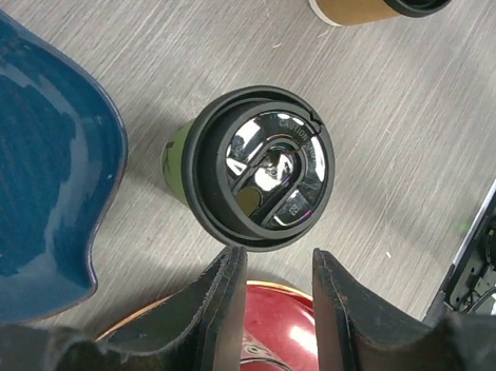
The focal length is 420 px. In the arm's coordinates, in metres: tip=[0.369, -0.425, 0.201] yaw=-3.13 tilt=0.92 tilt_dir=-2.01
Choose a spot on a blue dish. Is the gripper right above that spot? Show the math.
Blue dish: at (38, 136)
Going straight down, the gripper lands at: (209, 228)
Error right in the image ~ -0.074 m
Error up in the image ~ 0.050 m
Image right, in the arm's axes = (cos(yaw), sin(yaw)) = (cos(-3.13), sin(-3.13)) = (-1.000, -0.012)
Image up, in the arm's axes = (-sin(yaw), cos(yaw)) = (0.012, -1.000)
Move = error right * image right + error up * image up = -0.074 * (-1.000, -0.012) + 0.050 * (0.012, -1.000) = (0.075, -0.049) m
New position = tip + move = (0.369, -0.425) + (0.075, -0.049) = (0.444, -0.474) m
Length of the move = sqrt(0.075**2 + (-0.049)**2) = 0.090 m
Lined up (within 0.02 m)? 0.090 >= 0.02, so no
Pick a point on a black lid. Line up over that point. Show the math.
Black lid: at (259, 171)
Going straight down, the gripper lands at: (209, 228)
Error right in the image ~ 0.022 m
Error up in the image ~ 0.029 m
Image right, in the arm's axes = (cos(yaw), sin(yaw)) = (cos(-3.13), sin(-3.13)) = (-1.000, -0.012)
Image up, in the arm's axes = (-sin(yaw), cos(yaw)) = (0.012, -1.000)
Move = error right * image right + error up * image up = 0.022 * (-1.000, -0.012) + 0.029 * (0.012, -1.000) = (-0.022, -0.029) m
New position = tip + move = (0.369, -0.425) + (-0.022, -0.029) = (0.347, -0.454) m
Length of the move = sqrt((-0.022)**2 + (-0.029)**2) = 0.036 m
Already lined up (within 0.02 m)? 0.036 >= 0.02, so no
